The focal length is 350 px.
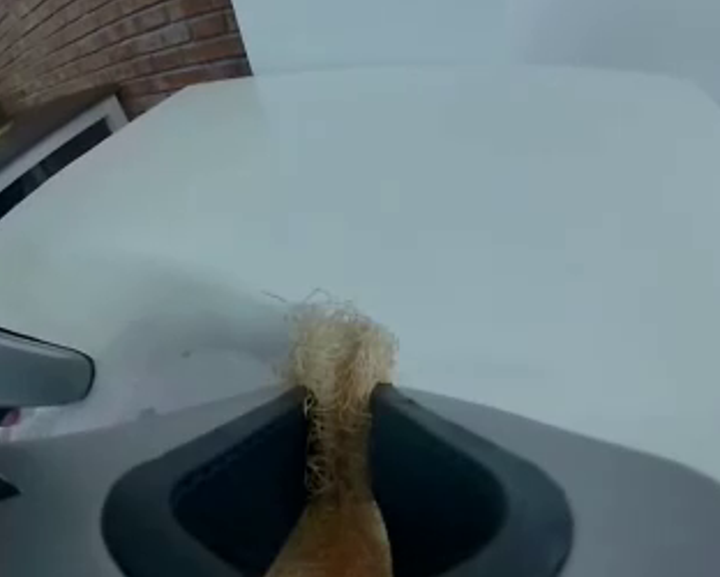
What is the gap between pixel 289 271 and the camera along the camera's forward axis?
0.20 metres

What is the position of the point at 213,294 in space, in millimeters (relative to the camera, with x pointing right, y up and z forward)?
(-86, -5, 198)

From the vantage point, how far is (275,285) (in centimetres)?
19.6

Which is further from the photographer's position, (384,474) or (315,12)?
(315,12)

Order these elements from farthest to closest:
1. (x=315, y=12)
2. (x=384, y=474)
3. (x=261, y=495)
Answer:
(x=315, y=12)
(x=384, y=474)
(x=261, y=495)

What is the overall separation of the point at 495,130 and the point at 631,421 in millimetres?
234

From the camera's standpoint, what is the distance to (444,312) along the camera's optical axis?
169mm

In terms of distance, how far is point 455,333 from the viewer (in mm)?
161

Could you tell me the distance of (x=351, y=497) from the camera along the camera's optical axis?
11.6cm

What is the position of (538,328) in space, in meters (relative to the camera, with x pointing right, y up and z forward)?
(0.082, -0.021, 0.154)

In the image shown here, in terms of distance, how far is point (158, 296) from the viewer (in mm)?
203

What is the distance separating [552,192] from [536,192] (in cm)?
1.1

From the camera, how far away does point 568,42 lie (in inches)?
13.10

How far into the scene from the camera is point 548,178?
0.703 ft

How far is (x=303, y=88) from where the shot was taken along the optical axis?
0.40 m

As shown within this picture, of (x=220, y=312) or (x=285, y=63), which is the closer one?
(x=220, y=312)

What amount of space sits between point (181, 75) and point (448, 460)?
1014 mm

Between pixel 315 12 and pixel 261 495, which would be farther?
pixel 315 12

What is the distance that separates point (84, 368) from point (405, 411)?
6.00 inches

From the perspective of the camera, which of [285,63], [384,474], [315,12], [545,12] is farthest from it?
[285,63]

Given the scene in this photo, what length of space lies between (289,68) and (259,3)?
10.8 centimetres

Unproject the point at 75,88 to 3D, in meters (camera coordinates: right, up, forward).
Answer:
(-1.040, 0.667, 0.894)

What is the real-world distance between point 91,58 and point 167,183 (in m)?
1.02
